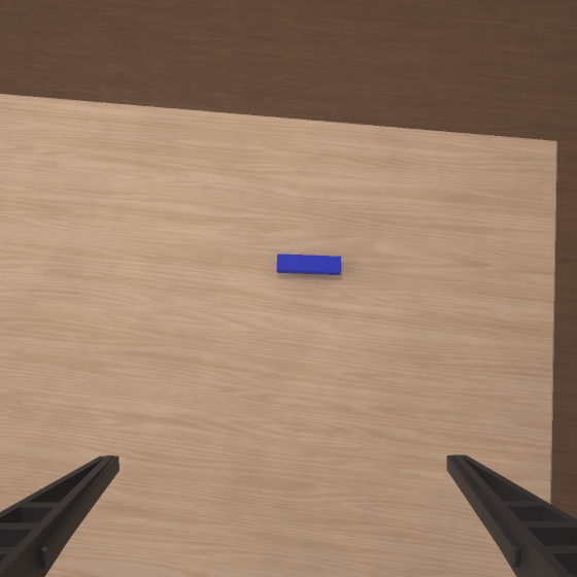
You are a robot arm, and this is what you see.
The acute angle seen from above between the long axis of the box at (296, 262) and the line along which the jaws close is 3 deg.
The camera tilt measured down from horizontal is 78 deg.
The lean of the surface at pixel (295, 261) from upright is 90 deg.
